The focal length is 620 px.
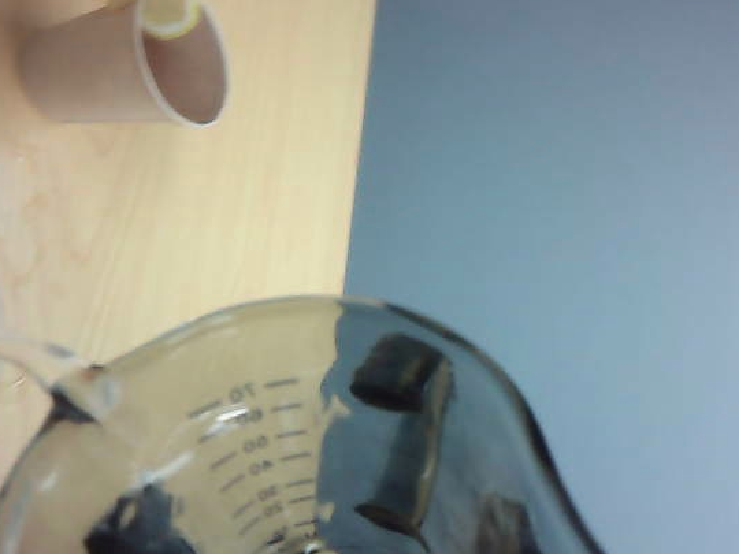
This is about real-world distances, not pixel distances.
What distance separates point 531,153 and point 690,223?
0.206 m

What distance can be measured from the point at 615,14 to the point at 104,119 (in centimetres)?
68.3

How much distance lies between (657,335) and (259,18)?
1.827 ft

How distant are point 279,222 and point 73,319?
257mm

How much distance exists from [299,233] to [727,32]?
0.570 metres

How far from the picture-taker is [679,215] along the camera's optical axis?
0.726 metres

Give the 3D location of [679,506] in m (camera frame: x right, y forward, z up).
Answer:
(0.354, 0.708, -0.262)

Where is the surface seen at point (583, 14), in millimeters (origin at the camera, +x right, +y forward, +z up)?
(278, 802, 341)

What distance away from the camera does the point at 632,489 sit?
2.391 ft

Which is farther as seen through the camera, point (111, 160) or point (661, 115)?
point (661, 115)

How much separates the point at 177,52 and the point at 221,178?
0.523 feet

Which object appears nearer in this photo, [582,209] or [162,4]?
[162,4]

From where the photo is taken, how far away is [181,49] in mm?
367

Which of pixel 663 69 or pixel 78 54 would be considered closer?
pixel 78 54

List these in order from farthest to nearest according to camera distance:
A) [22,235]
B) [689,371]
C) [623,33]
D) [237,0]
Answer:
1. [623,33]
2. [689,371]
3. [237,0]
4. [22,235]

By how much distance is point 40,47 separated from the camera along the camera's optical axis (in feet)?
1.112

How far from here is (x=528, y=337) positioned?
2.556ft

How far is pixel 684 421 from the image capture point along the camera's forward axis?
0.710 meters

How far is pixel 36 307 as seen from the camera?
0.357m

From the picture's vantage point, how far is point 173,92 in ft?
1.214

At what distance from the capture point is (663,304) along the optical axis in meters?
0.725

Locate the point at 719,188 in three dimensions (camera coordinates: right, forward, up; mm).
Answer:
(405, 714, 103)

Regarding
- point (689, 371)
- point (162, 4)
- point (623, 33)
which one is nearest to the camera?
point (162, 4)
